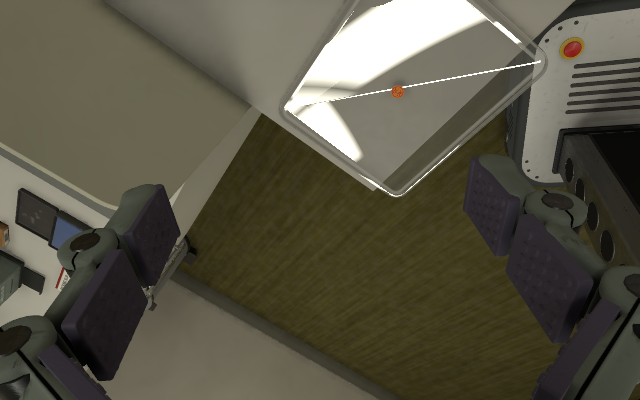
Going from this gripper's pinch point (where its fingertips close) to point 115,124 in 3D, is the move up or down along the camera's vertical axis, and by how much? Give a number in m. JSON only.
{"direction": "up", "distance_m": 0.074}

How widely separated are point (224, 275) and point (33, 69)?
1784 mm

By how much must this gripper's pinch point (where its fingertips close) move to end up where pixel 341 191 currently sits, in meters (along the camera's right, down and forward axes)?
(0.086, -0.032, 1.396)

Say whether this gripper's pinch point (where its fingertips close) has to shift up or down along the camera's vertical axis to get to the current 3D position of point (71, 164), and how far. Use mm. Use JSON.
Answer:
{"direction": "up", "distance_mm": 29}

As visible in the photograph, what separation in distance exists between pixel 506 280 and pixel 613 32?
108.7 cm

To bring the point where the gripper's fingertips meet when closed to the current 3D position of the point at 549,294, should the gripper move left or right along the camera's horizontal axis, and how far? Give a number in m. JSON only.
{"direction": "right", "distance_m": 0.057}

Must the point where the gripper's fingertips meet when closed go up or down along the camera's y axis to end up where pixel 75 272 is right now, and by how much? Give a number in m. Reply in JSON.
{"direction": "down", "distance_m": 0.021}

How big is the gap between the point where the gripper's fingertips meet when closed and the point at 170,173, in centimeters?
29.0

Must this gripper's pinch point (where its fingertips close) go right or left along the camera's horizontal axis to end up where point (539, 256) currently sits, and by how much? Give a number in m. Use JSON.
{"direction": "right", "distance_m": 0.056}

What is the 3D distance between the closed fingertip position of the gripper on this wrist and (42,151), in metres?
0.302

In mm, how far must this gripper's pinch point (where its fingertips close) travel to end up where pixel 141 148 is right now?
307

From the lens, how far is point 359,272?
1803 millimetres

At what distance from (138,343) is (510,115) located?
180.4cm

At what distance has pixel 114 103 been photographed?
0.400m

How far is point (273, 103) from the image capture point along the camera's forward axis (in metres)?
0.523

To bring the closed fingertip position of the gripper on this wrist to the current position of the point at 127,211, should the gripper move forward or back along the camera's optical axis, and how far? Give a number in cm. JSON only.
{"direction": "back", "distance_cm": 2.1}

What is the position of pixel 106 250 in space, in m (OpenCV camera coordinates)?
(-0.058, 0.014, 0.105)

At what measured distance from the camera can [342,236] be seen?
168.6 centimetres

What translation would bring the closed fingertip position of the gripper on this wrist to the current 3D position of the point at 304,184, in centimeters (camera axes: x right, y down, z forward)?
(-6.2, -6.1, 141.7)

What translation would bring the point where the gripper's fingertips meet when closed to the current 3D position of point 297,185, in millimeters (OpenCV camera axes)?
(-91, -57, 1429)
